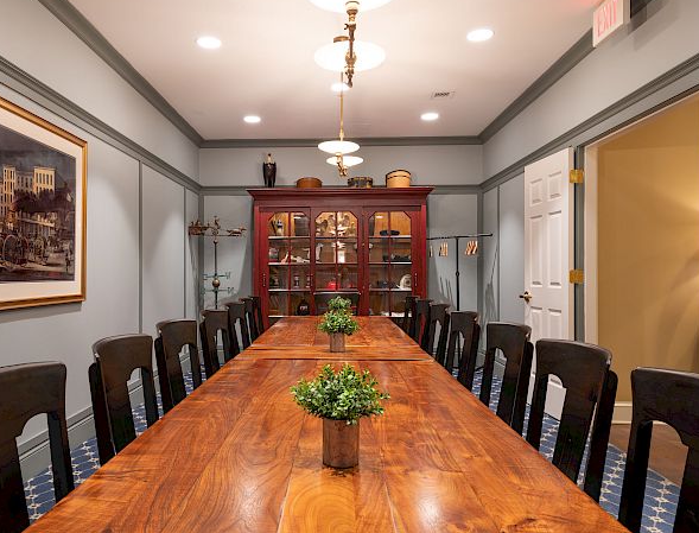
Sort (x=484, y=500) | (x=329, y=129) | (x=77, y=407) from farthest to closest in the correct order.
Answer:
(x=329, y=129), (x=77, y=407), (x=484, y=500)

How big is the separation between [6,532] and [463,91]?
186 inches

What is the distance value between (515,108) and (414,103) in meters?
0.98

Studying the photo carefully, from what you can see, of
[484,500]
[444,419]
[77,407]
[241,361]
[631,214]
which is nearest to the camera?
[484,500]

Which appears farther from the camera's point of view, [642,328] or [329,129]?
[329,129]

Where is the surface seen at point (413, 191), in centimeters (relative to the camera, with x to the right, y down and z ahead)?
(73, -85, 614)

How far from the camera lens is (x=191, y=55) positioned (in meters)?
4.04

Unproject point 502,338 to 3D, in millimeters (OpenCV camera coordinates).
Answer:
(583, 276, 2059)

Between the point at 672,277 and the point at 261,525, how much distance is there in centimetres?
427

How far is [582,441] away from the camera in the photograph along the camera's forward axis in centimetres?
142

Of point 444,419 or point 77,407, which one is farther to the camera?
point 77,407

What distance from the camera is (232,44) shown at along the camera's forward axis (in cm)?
385

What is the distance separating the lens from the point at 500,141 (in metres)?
5.86

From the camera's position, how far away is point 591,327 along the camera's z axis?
3.98 metres

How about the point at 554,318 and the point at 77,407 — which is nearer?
the point at 77,407

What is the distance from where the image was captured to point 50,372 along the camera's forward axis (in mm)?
1241

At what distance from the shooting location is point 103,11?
336 cm

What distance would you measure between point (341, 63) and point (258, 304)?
8.89 ft

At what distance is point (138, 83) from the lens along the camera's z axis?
4464 mm

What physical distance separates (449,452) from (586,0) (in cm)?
317

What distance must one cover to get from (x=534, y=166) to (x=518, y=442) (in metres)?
3.84

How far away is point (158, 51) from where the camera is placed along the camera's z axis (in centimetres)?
397

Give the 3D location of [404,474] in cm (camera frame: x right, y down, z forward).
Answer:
(11, 41, 105)
